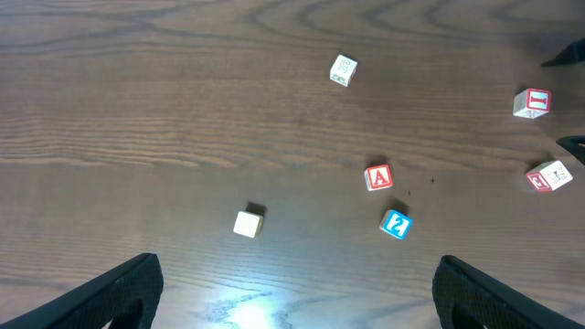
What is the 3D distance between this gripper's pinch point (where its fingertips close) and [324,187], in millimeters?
349

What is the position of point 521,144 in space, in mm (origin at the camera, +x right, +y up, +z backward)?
(327, 29, -424)

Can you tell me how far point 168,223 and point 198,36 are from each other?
1.029 ft

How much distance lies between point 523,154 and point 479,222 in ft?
0.386

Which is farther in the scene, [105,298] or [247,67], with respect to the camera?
[247,67]

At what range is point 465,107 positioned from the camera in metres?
0.440

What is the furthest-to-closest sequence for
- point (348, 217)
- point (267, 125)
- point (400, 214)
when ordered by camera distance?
point (267, 125) → point (348, 217) → point (400, 214)

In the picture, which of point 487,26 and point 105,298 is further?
point 487,26

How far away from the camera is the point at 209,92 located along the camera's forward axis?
483 millimetres

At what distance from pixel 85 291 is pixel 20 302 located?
575 mm

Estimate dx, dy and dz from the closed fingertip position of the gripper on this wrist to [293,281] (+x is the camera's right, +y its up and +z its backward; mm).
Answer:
(-1, -133, -331)

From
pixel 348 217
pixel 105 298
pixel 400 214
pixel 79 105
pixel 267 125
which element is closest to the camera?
pixel 105 298

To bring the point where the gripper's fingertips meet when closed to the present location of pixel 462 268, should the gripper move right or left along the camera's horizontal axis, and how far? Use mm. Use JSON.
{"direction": "right", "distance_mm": 47}

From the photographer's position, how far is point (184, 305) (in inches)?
17.14

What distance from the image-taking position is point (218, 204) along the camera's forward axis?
1.486 ft

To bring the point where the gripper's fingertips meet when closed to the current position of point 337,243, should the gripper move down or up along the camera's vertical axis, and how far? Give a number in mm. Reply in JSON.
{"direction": "down", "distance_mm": 80}

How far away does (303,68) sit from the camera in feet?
1.554

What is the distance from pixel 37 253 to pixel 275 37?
51.6 cm

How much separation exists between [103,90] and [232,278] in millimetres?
381

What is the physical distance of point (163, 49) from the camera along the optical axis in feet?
1.654

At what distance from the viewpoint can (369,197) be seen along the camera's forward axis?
1.422 ft

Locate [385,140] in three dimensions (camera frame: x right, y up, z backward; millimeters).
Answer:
(135, 37, -444)

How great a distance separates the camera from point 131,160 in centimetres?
47.7

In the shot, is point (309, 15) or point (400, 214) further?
point (309, 15)

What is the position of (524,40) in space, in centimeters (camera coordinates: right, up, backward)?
(34.8, 18.9, -44.7)

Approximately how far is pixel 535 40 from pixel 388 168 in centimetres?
30.7

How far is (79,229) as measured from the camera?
46.7 centimetres
